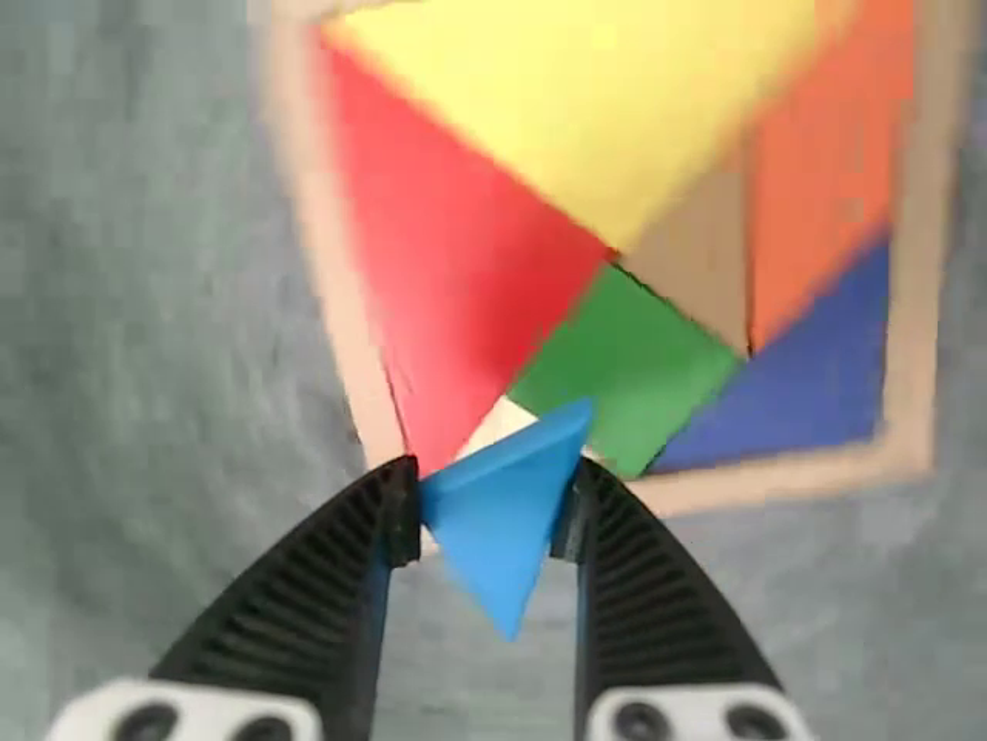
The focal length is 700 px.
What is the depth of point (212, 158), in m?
0.147
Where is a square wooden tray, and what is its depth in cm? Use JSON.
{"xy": [313, 261], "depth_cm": 15.4}
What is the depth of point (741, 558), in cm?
17.9
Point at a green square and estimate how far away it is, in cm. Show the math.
Location: (623, 371)
Edge pixels: (560, 325), (687, 425)
Size in pixels = √((687 − 560)² + (425 − 325)²) = 162 px
Physical size ≈ 3.8 cm
Distance from the camera = focal length × physical size ÷ size in pixels = 700 × 3.8 ÷ 162 = 16.4 cm
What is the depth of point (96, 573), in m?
0.194
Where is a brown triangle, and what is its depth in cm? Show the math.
Location: (694, 255)
Edge pixels: (633, 252), (745, 252)
Size in pixels = 745 − 633 = 112 px
Physical size ≈ 2.3 cm
Distance from the camera = focal length × physical size ÷ size in pixels = 700 × 2.3 ÷ 112 = 14.4 cm
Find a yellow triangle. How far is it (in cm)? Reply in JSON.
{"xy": [617, 93], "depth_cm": 13.5}
